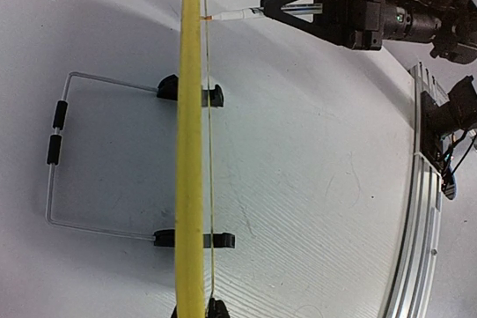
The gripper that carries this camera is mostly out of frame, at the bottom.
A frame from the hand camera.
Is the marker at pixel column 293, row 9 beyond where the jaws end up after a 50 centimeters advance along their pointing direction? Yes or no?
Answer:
No.
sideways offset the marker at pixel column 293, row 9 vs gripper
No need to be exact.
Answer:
Around 8 centimeters to the right.
